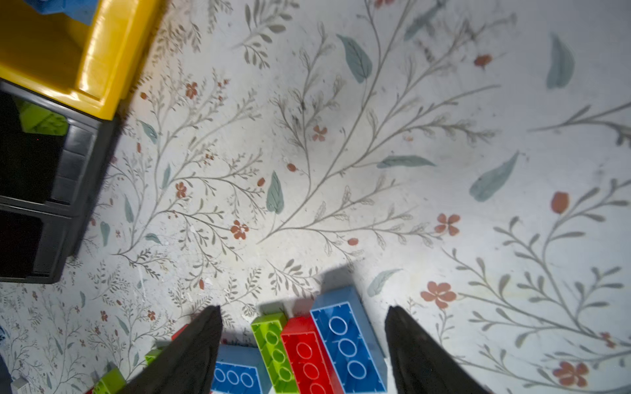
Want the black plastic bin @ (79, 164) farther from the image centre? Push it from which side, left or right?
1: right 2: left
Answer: 1: right
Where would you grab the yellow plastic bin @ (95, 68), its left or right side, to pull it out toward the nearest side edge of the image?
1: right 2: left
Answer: 2: left
